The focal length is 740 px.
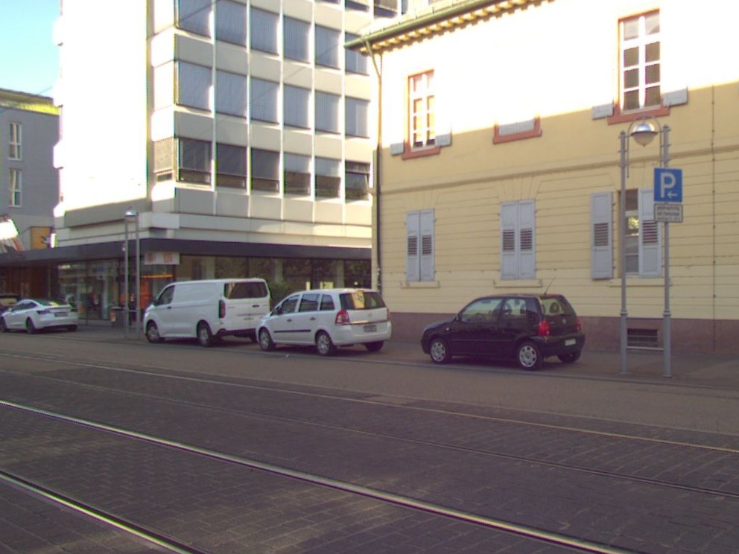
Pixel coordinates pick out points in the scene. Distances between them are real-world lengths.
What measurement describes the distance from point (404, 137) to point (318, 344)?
7.18m

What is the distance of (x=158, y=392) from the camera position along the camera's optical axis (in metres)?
11.5

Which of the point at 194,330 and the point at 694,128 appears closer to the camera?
the point at 694,128

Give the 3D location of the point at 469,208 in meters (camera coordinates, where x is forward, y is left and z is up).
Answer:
(20.35, -2.79, 1.83)

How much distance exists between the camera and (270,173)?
3677 cm

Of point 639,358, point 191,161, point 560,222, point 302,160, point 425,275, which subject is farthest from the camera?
point 302,160

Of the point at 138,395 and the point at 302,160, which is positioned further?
the point at 302,160

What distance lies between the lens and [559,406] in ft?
32.5

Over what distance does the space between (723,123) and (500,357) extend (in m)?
6.86

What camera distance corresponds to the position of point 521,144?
19081 millimetres

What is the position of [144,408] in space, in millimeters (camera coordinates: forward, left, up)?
(9755, 2806, -1616)

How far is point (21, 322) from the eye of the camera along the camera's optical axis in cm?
3287

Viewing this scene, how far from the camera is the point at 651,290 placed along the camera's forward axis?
53.8 ft

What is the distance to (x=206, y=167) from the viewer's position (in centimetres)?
3404

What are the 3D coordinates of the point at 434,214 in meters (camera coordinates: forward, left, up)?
(21.31, -1.90, 1.77)

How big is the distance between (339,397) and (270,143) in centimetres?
2671

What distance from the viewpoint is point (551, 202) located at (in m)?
18.4

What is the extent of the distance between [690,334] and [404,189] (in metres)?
9.59

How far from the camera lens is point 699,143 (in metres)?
15.5

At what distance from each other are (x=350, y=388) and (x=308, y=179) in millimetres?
25734

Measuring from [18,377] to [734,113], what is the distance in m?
15.1

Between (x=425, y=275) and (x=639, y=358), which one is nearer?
(x=639, y=358)

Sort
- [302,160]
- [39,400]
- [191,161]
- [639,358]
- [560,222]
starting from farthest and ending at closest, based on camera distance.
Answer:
[302,160] > [191,161] > [560,222] > [639,358] > [39,400]
